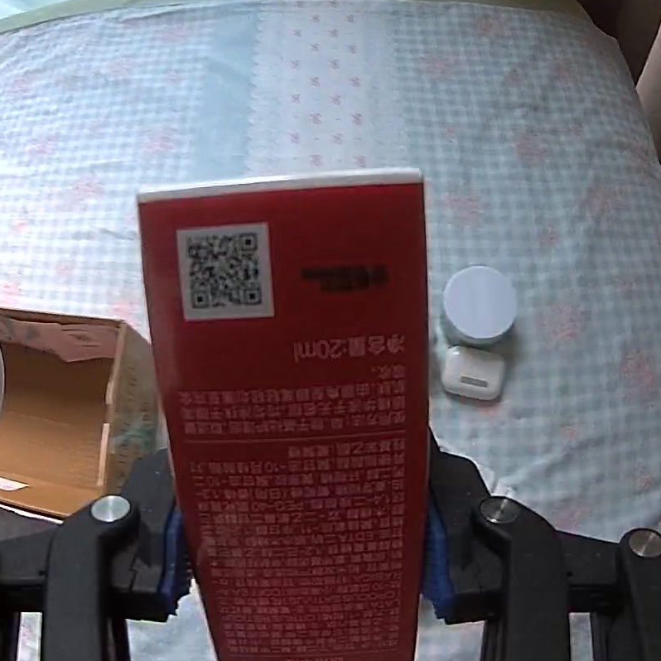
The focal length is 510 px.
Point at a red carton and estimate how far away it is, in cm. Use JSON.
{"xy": [288, 291], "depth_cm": 6.9}
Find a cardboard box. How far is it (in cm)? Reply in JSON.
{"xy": [72, 429], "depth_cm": 45.2}
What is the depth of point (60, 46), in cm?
66.9
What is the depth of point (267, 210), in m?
0.07
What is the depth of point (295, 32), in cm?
62.3
